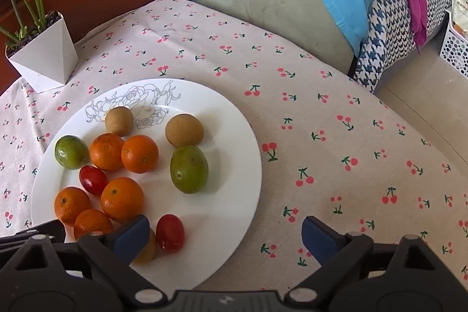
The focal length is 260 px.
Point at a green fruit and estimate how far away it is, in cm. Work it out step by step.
Pixel: (189, 163)
Edges: (189, 145), (189, 193)
Size in the image = 193 - 145 = 48 px
Actual size ≈ 3.3 cm
Distance = focal length · actual size / size in the image = 260 · 3.3 / 48 = 17.9 cm
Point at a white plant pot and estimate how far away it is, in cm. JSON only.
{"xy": [48, 61], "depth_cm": 25.5}
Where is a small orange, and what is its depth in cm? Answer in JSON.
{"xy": [106, 147], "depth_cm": 19.1}
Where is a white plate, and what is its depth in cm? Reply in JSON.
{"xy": [216, 216], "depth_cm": 17.5}
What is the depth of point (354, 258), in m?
0.070
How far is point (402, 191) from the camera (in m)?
0.179
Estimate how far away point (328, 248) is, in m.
0.096
